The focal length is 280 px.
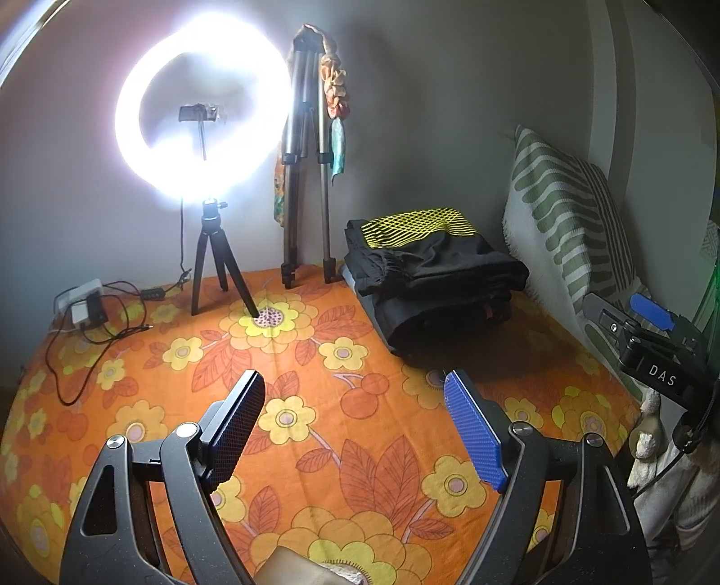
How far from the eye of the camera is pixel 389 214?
0.586 meters

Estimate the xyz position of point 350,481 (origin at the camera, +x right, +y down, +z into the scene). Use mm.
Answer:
(-4, 174, 218)

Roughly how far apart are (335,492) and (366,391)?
131 millimetres

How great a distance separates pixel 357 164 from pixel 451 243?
0.873 ft

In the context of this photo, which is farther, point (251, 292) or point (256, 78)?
point (251, 292)

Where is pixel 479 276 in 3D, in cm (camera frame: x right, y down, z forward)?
(15.0, -2.5, 31.1)

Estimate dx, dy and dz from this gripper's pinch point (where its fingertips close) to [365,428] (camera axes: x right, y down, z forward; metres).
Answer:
(0.011, 0.105, 0.141)

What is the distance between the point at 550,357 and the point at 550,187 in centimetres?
40.9

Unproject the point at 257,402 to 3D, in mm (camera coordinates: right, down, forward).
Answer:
(-39, 42, 100)

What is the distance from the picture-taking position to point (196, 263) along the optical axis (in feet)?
1.252

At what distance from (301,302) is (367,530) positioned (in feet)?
1.191

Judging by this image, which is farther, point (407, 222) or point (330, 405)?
point (407, 222)

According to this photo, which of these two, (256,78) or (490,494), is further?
(256,78)

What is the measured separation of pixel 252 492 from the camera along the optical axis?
19.7 centimetres

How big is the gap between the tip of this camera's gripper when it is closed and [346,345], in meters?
0.254

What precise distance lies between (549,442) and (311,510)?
21.7cm

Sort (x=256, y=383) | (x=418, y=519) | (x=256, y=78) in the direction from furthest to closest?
1. (x=256, y=78)
2. (x=418, y=519)
3. (x=256, y=383)

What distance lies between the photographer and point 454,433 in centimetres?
26.4

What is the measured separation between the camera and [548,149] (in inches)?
19.44

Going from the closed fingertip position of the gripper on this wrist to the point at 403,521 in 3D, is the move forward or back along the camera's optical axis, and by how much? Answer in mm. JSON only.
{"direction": "forward", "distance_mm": 52}

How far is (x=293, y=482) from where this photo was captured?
0.213 m

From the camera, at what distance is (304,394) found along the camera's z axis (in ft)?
1.005

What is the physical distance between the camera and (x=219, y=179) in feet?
1.194

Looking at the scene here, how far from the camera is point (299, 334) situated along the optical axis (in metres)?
0.396

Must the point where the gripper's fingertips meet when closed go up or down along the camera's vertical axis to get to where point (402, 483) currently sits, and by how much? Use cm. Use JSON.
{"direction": "down", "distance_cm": 14.2}

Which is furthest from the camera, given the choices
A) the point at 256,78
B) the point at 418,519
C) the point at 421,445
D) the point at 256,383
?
the point at 256,78

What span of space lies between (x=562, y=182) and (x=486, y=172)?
0.197 m
